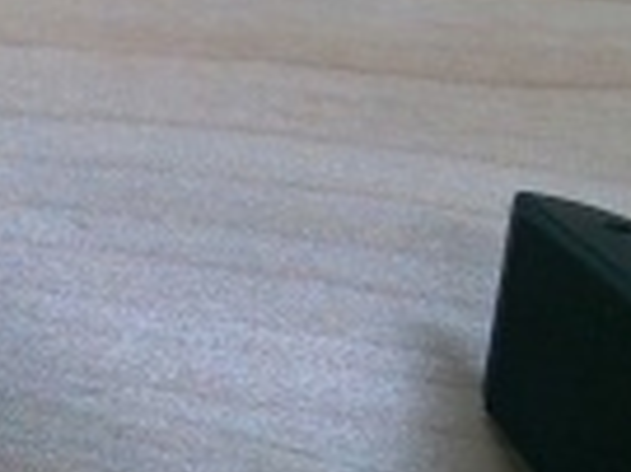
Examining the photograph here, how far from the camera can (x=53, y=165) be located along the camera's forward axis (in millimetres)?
116

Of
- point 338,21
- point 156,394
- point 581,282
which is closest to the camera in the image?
point 581,282

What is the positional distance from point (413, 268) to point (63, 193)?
0.040 metres

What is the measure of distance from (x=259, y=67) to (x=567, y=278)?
2.18 inches

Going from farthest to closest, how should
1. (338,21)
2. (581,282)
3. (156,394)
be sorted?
(338,21)
(156,394)
(581,282)

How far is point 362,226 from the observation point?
4.70 inches

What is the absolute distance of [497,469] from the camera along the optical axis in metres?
0.108

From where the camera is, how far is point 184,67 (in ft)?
0.413

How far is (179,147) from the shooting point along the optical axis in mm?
120

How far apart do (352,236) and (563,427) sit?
0.127 feet

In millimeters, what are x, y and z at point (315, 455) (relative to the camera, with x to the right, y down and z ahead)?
(0, 22, 105)

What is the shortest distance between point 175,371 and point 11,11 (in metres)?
0.053

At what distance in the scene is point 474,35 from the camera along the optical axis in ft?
0.446

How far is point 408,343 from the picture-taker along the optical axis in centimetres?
11.3

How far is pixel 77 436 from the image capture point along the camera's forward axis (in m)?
0.101

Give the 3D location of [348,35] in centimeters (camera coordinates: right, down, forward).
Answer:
(0.4, -2.6, 13.3)

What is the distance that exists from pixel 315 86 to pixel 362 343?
0.112 ft

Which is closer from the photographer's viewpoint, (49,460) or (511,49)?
(49,460)

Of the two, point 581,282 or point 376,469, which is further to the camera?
point 376,469

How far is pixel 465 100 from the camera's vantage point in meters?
0.131

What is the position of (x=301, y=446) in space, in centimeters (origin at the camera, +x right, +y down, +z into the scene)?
(-0.2, 2.1, 10.5)
